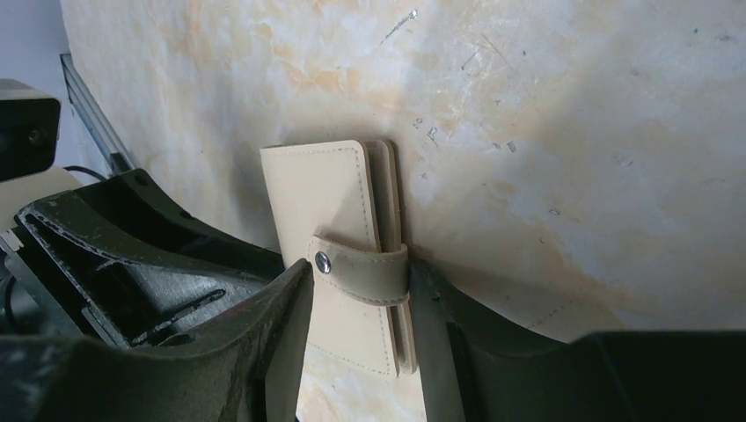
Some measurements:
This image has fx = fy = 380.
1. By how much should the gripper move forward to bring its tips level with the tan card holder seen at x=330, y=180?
about 2.9 centimeters
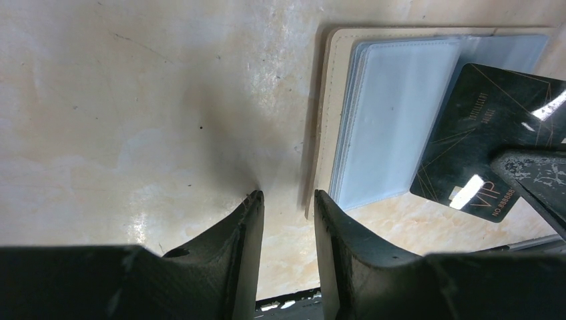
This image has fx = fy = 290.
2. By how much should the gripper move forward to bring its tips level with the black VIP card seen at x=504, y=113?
about 3.1 centimeters
